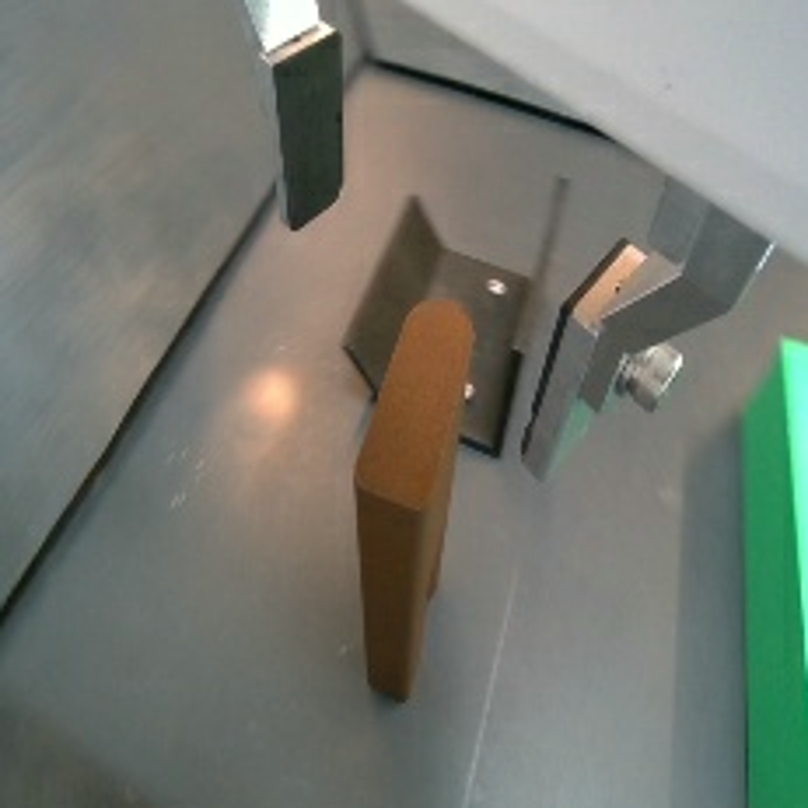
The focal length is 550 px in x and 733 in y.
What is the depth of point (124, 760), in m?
0.264
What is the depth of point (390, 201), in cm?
45.1
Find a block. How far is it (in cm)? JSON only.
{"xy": [407, 463], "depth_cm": 16.1}
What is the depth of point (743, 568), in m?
0.306
